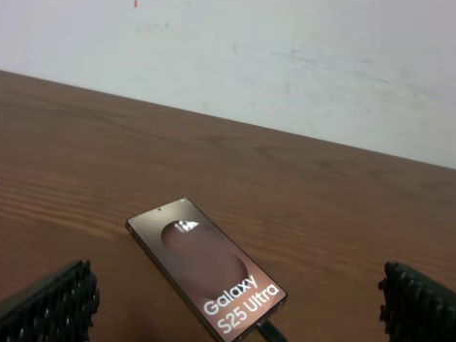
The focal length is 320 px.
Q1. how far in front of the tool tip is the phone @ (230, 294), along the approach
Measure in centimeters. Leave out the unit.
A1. 12.8

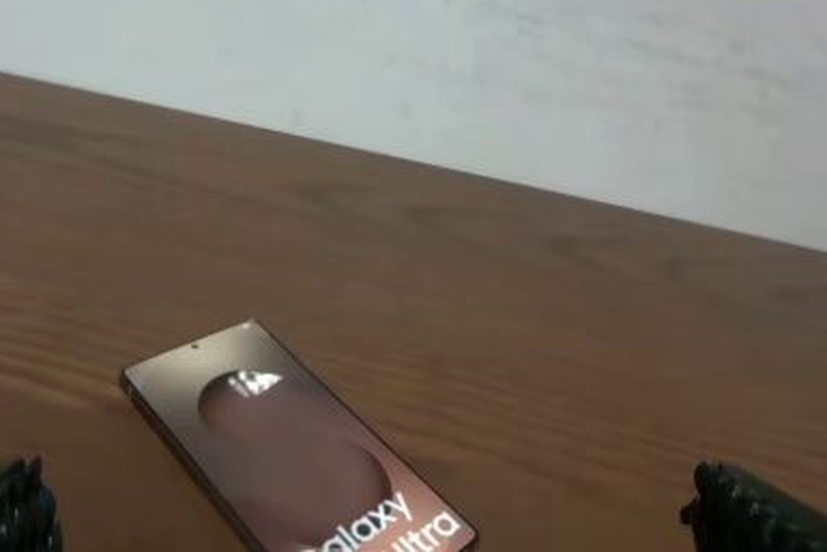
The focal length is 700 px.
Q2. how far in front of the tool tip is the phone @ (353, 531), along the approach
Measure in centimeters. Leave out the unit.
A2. 12.9

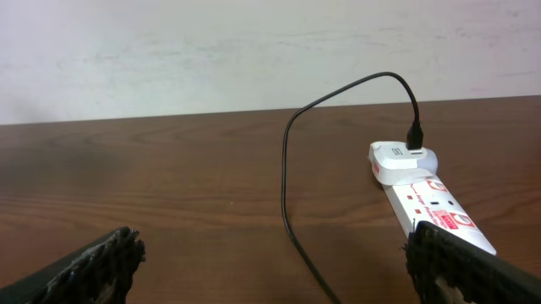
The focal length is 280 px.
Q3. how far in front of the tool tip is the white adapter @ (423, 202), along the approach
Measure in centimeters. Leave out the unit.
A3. 17.9

